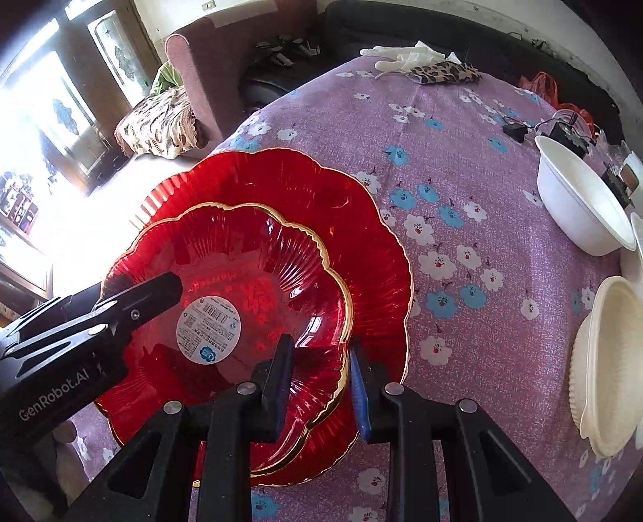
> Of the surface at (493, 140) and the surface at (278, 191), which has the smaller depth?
The surface at (278, 191)
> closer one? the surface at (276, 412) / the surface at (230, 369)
The surface at (276, 412)
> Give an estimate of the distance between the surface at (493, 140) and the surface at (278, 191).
About 267 mm
